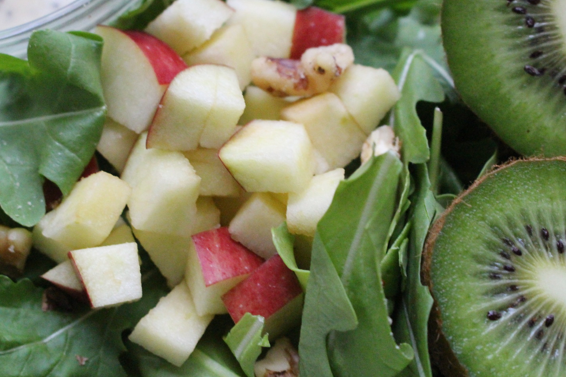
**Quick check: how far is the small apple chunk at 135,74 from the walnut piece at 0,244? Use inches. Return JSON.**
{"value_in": 1.5}

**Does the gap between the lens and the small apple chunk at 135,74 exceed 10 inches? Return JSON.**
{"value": false}

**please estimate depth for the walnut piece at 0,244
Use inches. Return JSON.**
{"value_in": 6.7}

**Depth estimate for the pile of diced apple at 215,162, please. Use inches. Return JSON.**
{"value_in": 6.6}

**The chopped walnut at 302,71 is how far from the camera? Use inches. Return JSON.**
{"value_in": 6.8}

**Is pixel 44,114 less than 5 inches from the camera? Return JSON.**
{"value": false}

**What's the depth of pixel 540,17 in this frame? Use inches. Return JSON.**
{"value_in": 6.6}

